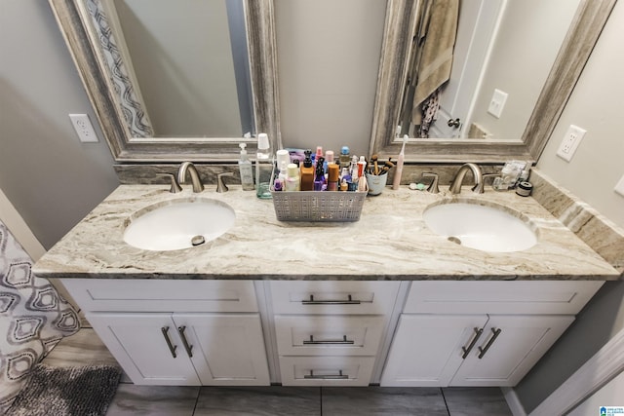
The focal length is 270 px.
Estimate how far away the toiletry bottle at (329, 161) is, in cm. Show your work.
Edges: (326, 150), (326, 172)
Actual span: about 7.9 cm
Apparent span = 172 - 150 = 22 px
Distance = focal length * actual span / apparent span = 270 * 7.9 / 22 = 97.0 cm
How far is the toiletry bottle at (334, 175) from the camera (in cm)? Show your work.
Edges: (333, 163), (333, 191)
Actual span: about 9.2 cm
Apparent span = 191 - 163 = 28 px
Distance = focal length * actual span / apparent span = 270 * 9.2 / 28 = 88.7 cm
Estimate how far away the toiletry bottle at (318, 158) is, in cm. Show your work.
Edges: (316, 146), (316, 167)
Actual span: about 7.4 cm
Apparent span = 167 - 146 = 21 px
Distance = focal length * actual span / apparent span = 270 * 7.4 / 21 = 95.1 cm
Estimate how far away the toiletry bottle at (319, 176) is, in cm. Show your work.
Edges: (321, 157), (318, 190)
Actual span: about 11.9 cm
Apparent span = sqrt((321 - 318)^2 + (190 - 157)^2) = 33 px
Distance = focal length * actual span / apparent span = 270 * 11.9 / 33 = 97.4 cm
